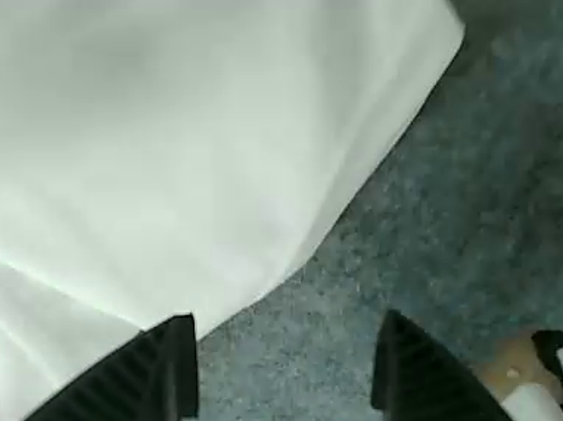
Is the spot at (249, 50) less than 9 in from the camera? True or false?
True.
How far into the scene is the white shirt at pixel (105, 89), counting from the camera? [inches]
About 6.8 in.
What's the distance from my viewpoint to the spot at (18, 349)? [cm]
I'd say 17.6 cm.
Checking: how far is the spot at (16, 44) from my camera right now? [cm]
The depth is 17.0 cm.
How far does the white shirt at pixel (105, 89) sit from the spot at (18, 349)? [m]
Roughly 0.074 m in a straight line.
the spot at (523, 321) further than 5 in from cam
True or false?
True.
